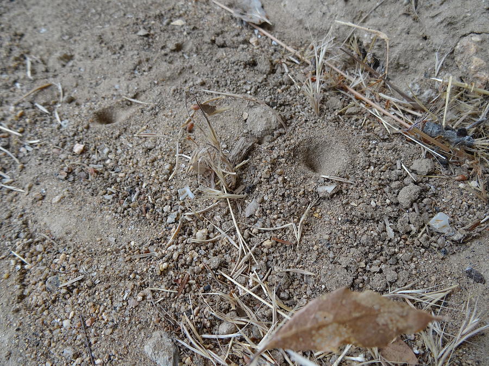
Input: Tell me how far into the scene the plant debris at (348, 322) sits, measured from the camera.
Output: 15.0cm
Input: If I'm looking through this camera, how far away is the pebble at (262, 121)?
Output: 23.3cm
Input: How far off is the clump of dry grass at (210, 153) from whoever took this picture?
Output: 22.2cm
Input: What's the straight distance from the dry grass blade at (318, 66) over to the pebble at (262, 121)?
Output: 5.4cm
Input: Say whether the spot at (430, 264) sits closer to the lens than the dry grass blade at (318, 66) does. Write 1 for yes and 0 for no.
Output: 1
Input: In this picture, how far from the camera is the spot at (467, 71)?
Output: 22.7cm
